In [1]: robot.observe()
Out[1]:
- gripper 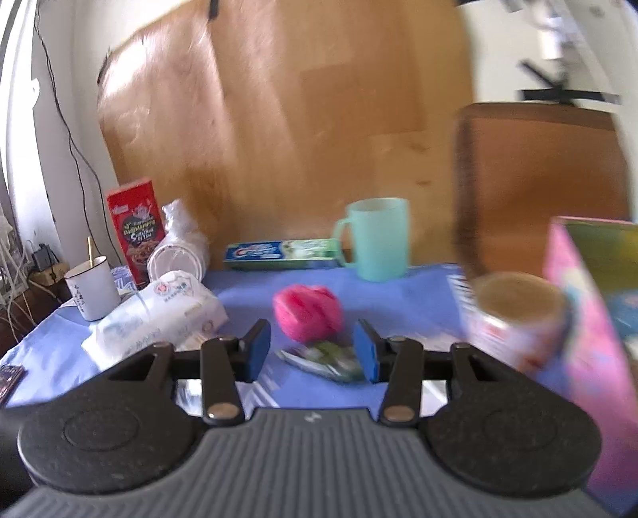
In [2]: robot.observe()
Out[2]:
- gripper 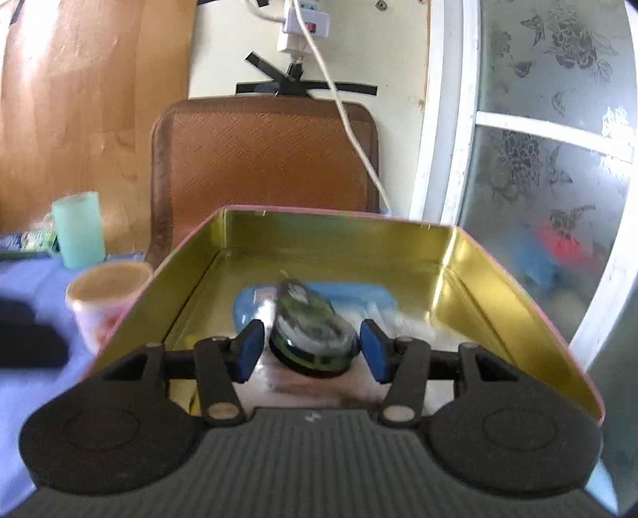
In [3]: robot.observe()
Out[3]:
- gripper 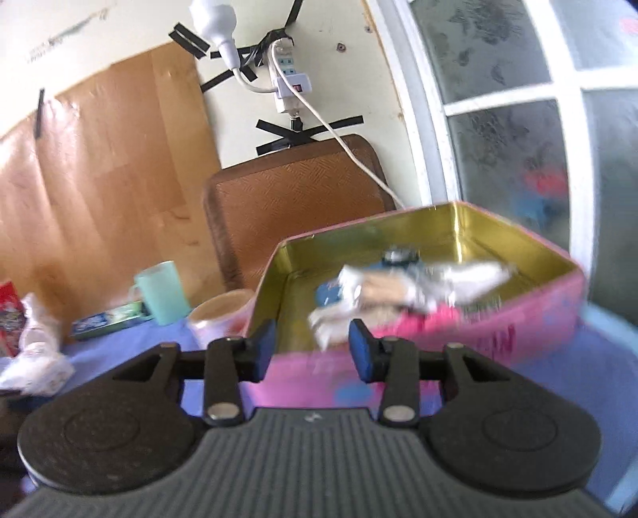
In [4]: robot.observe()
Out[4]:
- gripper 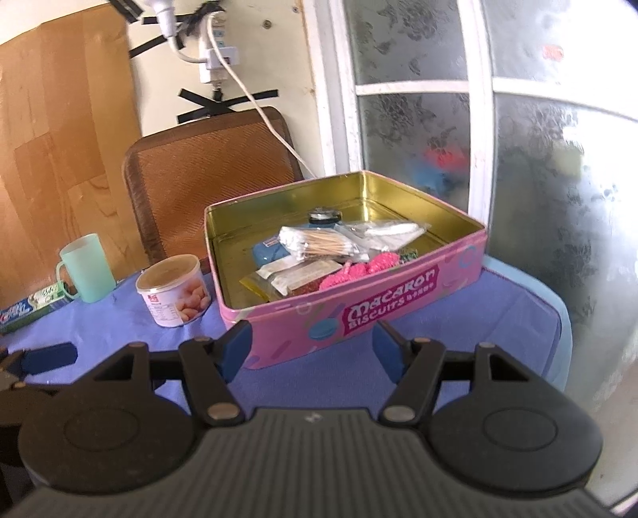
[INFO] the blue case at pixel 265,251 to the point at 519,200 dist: 39.8 cm
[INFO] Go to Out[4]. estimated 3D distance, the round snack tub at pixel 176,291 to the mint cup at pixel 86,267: 23.9 cm
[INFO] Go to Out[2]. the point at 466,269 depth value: 32.5 cm
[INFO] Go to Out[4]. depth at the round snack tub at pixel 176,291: 30.5 cm
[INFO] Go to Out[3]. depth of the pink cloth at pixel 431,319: 20.3 cm
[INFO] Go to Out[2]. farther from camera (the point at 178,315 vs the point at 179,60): the point at 179,60
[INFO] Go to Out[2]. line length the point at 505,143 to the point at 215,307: 46.4 cm
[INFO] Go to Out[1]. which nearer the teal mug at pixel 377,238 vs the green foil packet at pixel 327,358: the green foil packet
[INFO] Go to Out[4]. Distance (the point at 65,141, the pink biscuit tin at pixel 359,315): 56.8 cm
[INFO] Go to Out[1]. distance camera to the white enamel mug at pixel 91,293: 38.7 cm
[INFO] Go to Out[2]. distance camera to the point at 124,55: 32.0 cm
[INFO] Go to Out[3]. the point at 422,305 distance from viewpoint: 25.5 cm
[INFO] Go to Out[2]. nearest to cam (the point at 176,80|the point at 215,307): the point at 215,307
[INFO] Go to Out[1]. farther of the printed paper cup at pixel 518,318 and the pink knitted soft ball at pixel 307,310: the pink knitted soft ball
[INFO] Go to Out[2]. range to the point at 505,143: 36.5 cm
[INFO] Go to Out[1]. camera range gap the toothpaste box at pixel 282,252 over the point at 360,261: 7.9 cm
